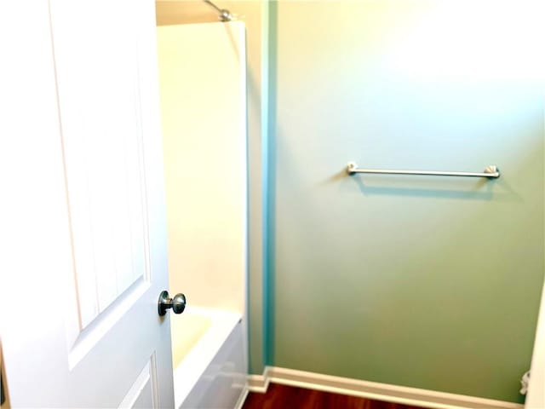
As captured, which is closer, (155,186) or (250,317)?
(155,186)

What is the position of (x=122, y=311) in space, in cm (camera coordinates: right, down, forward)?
(-32, 23, 82)

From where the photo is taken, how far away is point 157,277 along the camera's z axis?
0.98 m

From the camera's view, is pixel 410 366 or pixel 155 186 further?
pixel 410 366

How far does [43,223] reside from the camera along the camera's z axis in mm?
568

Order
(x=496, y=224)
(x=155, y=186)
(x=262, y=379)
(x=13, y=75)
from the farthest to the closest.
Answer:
(x=262, y=379), (x=496, y=224), (x=155, y=186), (x=13, y=75)

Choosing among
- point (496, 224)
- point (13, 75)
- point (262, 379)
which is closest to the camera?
point (13, 75)

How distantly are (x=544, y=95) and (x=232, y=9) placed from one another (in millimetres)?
1353

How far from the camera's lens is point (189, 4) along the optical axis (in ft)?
5.68

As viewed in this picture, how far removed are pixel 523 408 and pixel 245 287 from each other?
4.79 feet

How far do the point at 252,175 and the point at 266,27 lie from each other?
674 millimetres

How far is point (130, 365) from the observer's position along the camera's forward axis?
855 mm

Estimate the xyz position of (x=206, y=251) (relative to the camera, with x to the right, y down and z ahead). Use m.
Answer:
(-0.33, 0.24, 1.92)

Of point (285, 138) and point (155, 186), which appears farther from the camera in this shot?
point (285, 138)

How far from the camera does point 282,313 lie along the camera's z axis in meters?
2.06

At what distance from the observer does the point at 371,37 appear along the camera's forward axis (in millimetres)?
1686

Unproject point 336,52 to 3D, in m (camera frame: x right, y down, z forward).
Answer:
(0.29, -0.69, 1.73)

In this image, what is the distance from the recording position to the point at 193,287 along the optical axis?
1977mm

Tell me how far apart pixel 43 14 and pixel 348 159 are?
144 cm

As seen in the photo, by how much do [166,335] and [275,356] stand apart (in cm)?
122

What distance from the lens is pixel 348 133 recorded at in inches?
70.4

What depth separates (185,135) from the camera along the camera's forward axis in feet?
5.99

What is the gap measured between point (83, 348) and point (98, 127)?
0.40 meters
